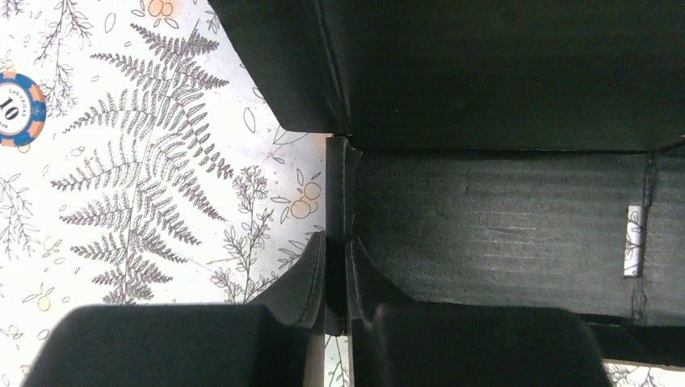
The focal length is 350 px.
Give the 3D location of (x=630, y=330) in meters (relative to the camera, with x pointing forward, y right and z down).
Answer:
(0.144, 0.120, 0.056)

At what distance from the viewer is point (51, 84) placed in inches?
7.20

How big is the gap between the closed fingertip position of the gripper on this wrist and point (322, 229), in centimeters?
1.7

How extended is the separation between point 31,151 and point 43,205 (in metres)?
0.030

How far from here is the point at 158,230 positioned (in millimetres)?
177

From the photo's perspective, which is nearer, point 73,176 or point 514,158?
point 514,158

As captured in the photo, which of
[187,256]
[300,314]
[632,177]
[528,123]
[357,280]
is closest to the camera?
[300,314]

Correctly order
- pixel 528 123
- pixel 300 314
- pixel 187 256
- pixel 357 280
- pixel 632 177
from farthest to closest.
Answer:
pixel 187 256 → pixel 632 177 → pixel 528 123 → pixel 357 280 → pixel 300 314

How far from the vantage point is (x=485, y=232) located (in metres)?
0.149

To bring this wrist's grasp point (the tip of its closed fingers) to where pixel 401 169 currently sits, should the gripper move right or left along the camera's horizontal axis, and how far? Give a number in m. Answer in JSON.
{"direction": "right", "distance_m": 0.027}

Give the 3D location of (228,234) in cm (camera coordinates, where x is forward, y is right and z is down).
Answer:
(17.1, -5.7, 1.8)

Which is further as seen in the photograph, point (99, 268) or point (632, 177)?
point (99, 268)

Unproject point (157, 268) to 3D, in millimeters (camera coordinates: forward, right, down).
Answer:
(179, -97, 37)

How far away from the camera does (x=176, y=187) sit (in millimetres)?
175

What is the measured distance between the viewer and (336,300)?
0.435 feet

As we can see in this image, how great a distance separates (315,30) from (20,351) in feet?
0.805

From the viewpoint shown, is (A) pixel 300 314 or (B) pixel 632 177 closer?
(A) pixel 300 314

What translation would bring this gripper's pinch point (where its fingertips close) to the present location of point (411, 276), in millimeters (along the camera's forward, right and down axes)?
(5, 32, 16)

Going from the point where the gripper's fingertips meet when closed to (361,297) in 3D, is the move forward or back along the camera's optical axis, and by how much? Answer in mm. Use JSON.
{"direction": "back", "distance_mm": 68}

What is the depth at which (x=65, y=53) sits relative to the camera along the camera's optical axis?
0.593 feet

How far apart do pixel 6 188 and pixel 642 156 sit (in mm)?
314

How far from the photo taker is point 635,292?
0.144m

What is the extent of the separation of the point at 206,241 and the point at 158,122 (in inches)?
2.55

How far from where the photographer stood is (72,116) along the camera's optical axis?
0.182 m

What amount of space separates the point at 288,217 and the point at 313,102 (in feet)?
0.231

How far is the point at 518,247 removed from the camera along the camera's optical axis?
14.8cm

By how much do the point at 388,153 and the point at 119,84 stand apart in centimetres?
14.3
